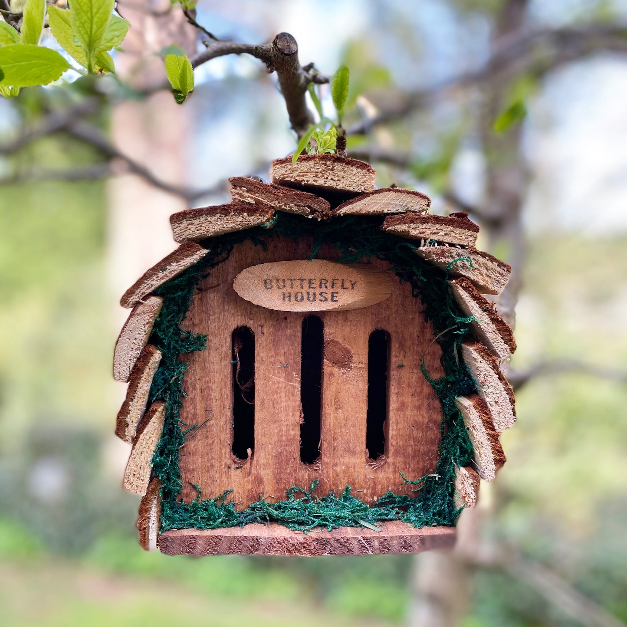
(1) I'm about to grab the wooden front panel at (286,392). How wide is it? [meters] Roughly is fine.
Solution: Around 0.11 meters.
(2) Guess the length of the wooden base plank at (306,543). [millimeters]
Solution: Around 121 millimeters.
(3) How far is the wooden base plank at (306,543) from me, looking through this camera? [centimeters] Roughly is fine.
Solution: Around 33 centimeters.
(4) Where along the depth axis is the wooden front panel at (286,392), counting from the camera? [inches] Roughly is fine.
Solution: Around 14 inches.
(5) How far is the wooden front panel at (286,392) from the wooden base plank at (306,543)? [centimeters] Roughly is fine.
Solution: Around 6 centimeters.
